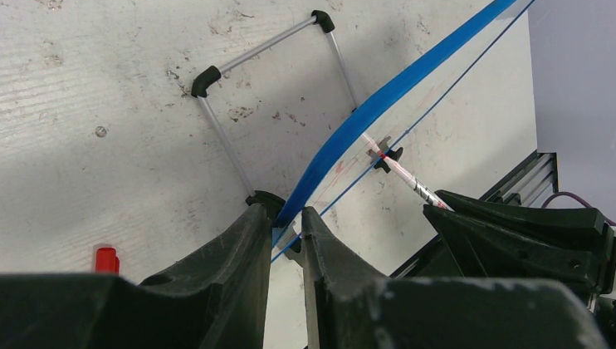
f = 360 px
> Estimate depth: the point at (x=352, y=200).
about 37.3 centimeters
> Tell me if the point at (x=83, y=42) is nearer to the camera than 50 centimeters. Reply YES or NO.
YES
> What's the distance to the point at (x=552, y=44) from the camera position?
about 71.1 centimeters
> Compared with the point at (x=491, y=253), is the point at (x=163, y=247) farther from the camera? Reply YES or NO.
NO
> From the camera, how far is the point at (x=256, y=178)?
about 29.4 centimeters
